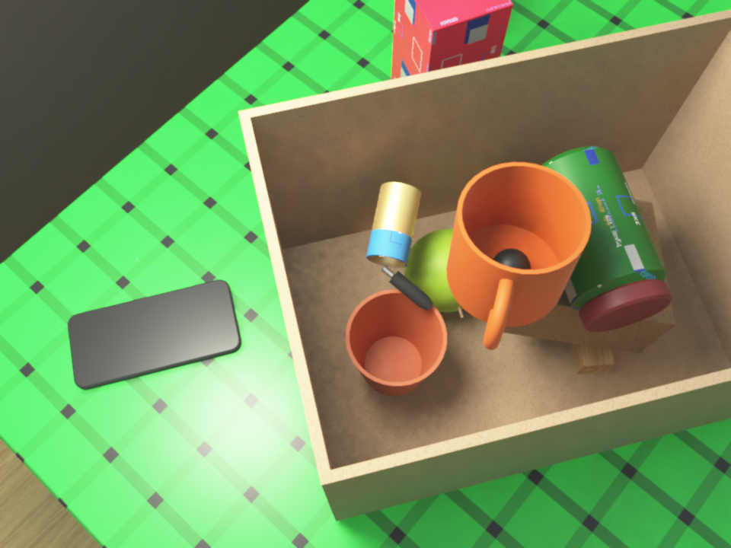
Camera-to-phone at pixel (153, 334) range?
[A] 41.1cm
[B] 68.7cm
[B] 68.7cm
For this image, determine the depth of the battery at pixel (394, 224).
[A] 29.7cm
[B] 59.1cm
[B] 59.1cm
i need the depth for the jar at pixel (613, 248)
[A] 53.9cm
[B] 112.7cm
[A] 53.9cm
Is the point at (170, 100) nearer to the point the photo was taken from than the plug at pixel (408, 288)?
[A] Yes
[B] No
[B] No
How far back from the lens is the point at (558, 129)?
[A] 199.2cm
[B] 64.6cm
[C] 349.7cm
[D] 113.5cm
[B] 64.6cm
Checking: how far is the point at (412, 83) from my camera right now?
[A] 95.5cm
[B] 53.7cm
[B] 53.7cm
